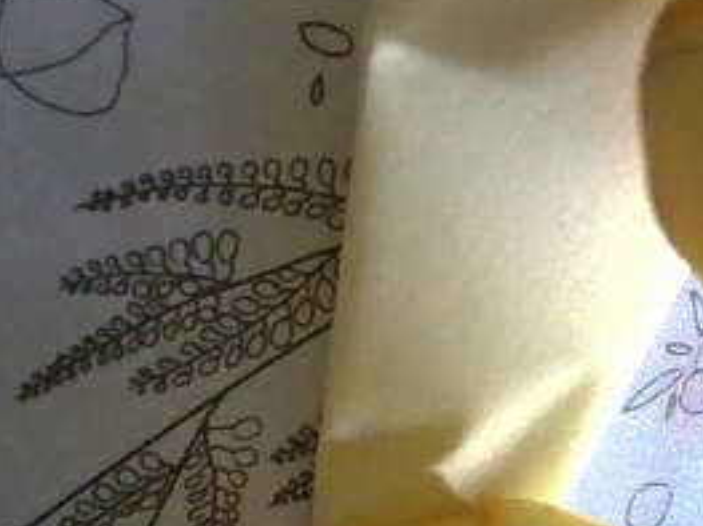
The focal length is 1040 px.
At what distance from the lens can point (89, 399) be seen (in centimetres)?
7.8

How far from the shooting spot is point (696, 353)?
10.5cm

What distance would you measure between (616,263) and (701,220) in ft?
0.107

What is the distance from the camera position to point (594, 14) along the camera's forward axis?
0.085m

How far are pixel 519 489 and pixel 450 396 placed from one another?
0.043 ft

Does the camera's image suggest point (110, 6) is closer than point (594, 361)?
Yes

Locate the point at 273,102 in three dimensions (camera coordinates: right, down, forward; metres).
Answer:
(-0.006, -0.012, 0.079)

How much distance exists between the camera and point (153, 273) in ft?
0.256

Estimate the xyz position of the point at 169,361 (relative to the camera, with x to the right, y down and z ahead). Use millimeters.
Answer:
(-13, 7, 80)

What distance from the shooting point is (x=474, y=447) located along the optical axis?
0.093m

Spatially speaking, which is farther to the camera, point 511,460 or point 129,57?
point 511,460

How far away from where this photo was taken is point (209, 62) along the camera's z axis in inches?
3.00

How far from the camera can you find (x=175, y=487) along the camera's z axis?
0.271 feet

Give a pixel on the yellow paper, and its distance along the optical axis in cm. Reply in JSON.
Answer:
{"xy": [517, 68], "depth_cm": 8.5}

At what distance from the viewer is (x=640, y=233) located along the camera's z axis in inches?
3.73

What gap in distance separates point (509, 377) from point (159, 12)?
0.044 metres
